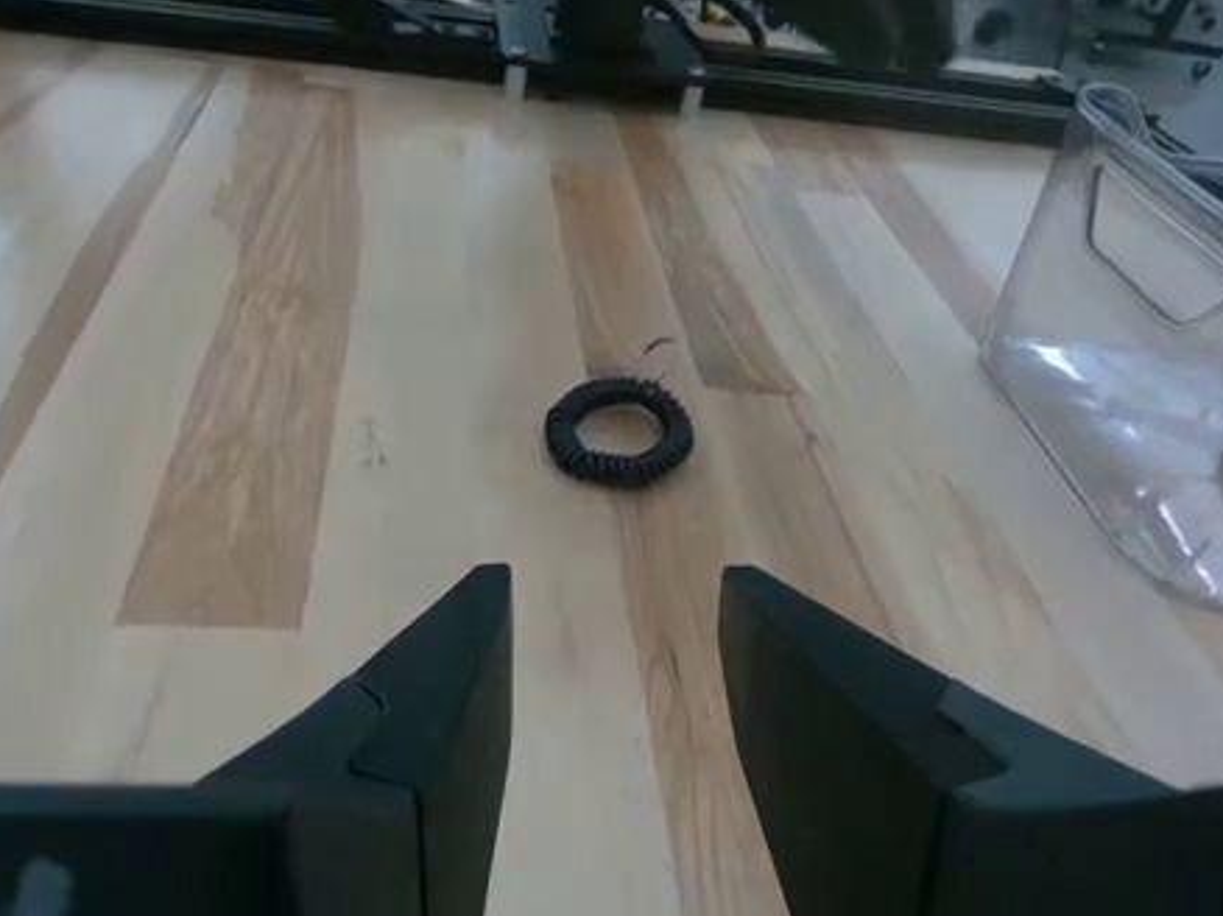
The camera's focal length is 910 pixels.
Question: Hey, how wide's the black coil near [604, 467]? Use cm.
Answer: Somewhere near 4.9 cm.

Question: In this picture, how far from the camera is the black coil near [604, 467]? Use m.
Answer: Somewhere near 0.285 m.

